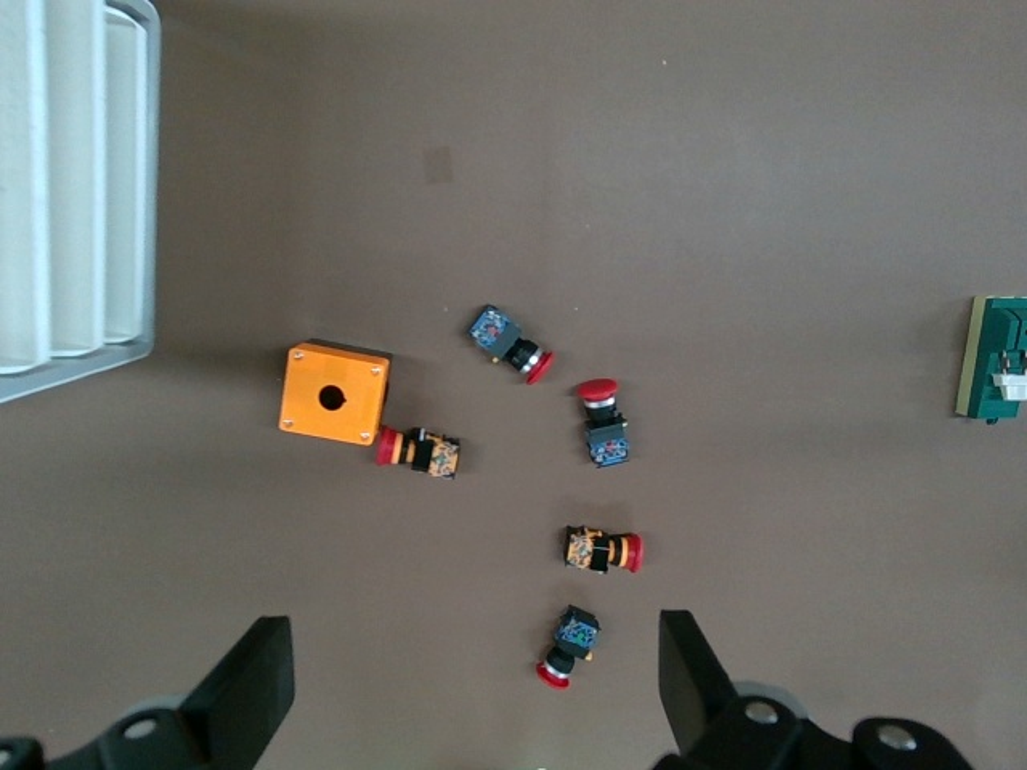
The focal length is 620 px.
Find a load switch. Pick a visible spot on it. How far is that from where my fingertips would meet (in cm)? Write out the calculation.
Where the fingertips would meet: at (479, 627), depth ≈ 16.4 cm
Load switch: at (998, 356), depth ≈ 59.1 cm
Forward = object depth - fingertip depth = 59.1 - 16.4 = 42.7 cm
Right of the fingertips ≈ 47.1 cm
Down from the fingertips ≈ -9.6 cm
Distance = sqrt(forward^2 + right^2 + down^2) = sqrt(42.7^2 + 47.1^2 + (-9.6)^2) = 64.3 cm
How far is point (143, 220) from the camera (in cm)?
51.4
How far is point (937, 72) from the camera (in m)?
0.554
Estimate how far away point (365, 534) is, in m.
0.607
